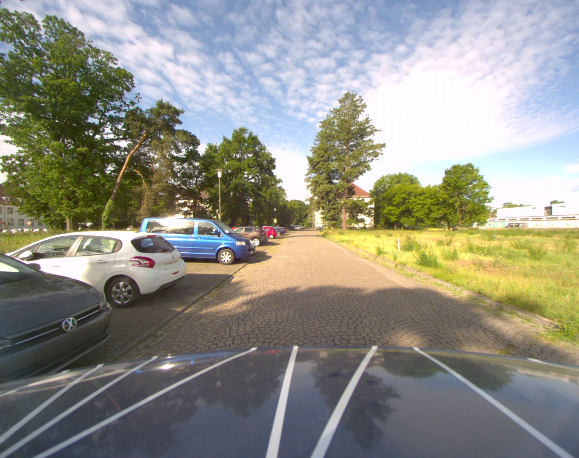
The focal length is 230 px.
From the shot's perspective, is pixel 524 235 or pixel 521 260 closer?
pixel 521 260

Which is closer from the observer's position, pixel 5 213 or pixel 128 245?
pixel 128 245

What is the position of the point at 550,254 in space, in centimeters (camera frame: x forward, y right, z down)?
(1110, 1285, 127)

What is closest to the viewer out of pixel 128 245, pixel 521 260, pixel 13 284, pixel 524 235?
pixel 13 284

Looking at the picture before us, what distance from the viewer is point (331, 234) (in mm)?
34288

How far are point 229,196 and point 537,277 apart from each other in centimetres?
5616

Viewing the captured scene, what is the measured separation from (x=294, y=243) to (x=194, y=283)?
14522 millimetres

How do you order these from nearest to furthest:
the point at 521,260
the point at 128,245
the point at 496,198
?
the point at 128,245 → the point at 521,260 → the point at 496,198

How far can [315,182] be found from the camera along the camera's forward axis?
49823 mm

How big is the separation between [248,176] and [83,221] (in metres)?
38.2

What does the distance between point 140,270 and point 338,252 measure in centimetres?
1223

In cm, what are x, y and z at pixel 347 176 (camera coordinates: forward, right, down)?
(4505, 1120, -1015)

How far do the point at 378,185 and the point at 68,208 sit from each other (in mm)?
71025

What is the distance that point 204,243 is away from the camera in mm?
9766

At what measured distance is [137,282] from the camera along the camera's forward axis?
458 cm

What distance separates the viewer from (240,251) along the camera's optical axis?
9.82m

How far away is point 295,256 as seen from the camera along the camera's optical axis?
12729mm

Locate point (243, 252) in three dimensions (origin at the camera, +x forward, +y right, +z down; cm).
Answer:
(988, -191, 100)

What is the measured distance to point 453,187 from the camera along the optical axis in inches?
1426

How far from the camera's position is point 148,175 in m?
35.4

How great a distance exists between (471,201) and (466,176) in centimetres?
448

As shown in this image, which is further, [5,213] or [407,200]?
[5,213]

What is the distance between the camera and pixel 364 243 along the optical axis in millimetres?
19150
